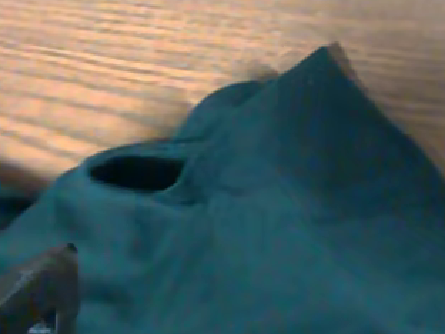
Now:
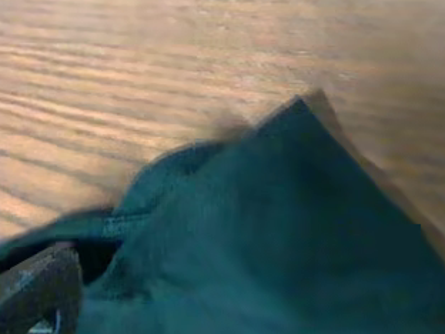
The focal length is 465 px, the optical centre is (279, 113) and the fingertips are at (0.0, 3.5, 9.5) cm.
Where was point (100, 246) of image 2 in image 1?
[168, 164]
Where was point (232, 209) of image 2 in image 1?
[275, 134]
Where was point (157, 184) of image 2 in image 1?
[210, 115]
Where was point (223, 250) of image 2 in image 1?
[271, 164]
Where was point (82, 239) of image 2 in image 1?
[151, 158]
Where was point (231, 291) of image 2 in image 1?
[277, 195]
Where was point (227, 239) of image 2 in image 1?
[274, 156]
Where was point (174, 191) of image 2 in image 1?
[225, 121]
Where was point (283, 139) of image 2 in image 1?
[311, 79]
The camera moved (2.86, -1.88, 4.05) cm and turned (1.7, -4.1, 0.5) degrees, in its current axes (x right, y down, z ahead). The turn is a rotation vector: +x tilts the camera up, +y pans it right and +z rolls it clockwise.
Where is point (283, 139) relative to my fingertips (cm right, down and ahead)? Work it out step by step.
In image 1: (311, 79)
Lens distortion: small
With the camera's turn undone = (311, 79) rotated by (-1.7, 4.1, -0.5) degrees = (344, 92)
Shift in x = 344 - 283 = 61 px
Pixels from centre = 344 - 279 = 65 px
Depth = (focal length · move right - pixels from centre · move ahead) / shift = (465 · 2.86 - 65 · 4.05) / 61 = (1329.9 - 263.25) / 61 = 1066.65 / 61 = 17.5 cm
Right of the camera = (x - centre x) · depth / focal length = (283 - 279) · 17.5 / 465 = 0.2 cm
Down from the camera = (y - centre y) · depth / focal length = (139 - 113) · 17.5 / 465 = 1.0 cm
From the fingertips = (right, down, depth) - fingertips = (0.2, 1.0, 17.5) - (0.0, 3.5, 9.5) = (0.2, -2.5, 8.0) cm
Between the fingers? no
